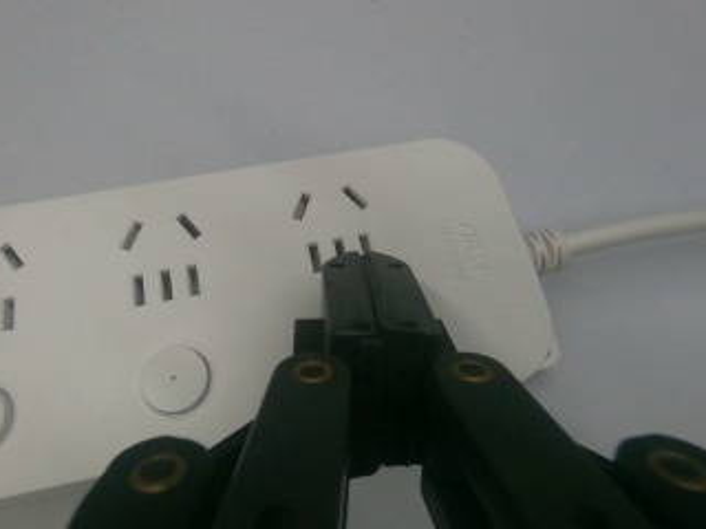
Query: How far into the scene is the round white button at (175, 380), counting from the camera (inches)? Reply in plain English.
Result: In camera coordinates, the round white button at (175, 380) has a depth of 4.0 inches.
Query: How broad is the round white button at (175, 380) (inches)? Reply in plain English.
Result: Measured across, the round white button at (175, 380) comes to 0.6 inches.
